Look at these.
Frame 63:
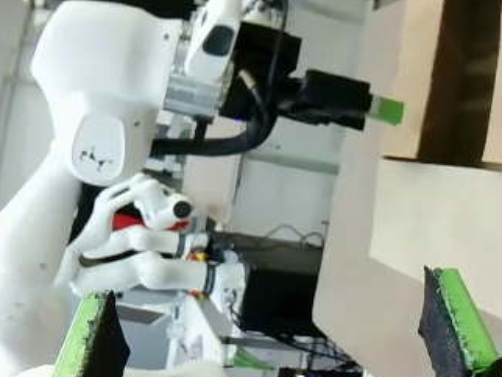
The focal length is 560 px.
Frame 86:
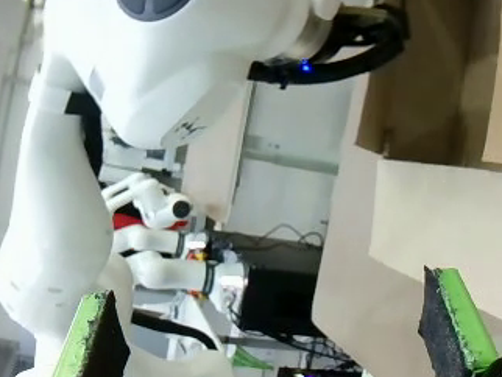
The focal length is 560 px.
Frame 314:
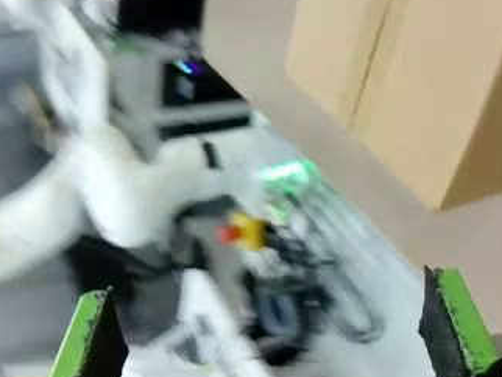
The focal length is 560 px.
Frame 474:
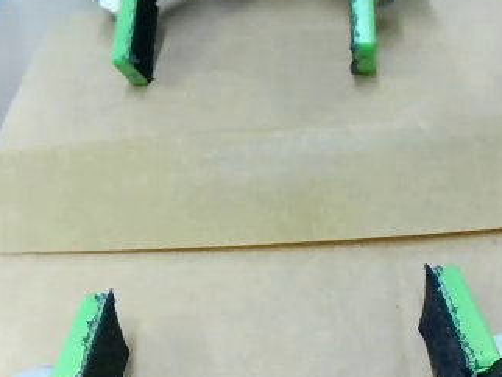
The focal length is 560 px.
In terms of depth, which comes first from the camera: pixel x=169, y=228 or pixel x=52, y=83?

pixel x=169, y=228

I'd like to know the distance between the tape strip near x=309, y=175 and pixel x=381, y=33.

around 8.3 centimetres

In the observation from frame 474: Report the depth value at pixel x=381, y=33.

around 22.3 centimetres

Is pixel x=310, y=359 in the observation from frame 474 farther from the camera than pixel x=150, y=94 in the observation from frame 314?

no

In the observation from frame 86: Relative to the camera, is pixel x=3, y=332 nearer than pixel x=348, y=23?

no

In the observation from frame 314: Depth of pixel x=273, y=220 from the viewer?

around 105.0 centimetres

